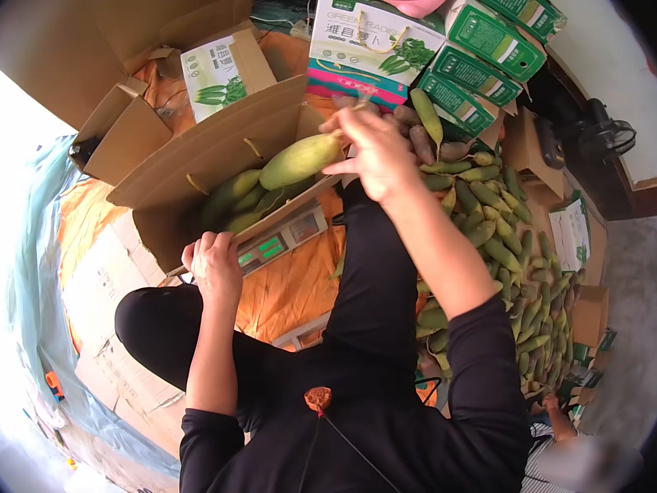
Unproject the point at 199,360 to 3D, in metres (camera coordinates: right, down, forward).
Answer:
(-0.181, 0.163, 0.299)

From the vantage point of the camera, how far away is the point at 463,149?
76.2 cm

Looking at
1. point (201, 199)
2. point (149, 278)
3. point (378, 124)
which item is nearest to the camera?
point (378, 124)

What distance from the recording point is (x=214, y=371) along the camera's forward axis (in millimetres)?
290

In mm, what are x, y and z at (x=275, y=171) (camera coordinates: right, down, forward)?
(-82, -119, 381)

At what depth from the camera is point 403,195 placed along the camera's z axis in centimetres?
25.0

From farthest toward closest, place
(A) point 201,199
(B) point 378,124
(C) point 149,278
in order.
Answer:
(C) point 149,278 → (A) point 201,199 → (B) point 378,124

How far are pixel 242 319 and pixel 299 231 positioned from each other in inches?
12.68

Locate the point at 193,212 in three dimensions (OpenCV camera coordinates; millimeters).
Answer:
(-287, -72, 479)

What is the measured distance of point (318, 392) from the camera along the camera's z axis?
0.29 metres

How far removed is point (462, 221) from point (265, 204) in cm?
66.7

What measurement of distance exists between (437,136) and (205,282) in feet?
2.58

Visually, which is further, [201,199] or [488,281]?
[201,199]

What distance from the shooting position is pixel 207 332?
0.32m

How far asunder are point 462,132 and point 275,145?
0.74 m

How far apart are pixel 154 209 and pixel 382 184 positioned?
0.40 metres

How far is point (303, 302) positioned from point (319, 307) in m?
0.05

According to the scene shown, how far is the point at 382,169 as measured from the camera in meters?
0.24

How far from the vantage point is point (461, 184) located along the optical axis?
0.81m

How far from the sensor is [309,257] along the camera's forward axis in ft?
2.48

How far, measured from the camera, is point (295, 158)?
1.092 ft

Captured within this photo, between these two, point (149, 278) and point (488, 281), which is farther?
point (149, 278)
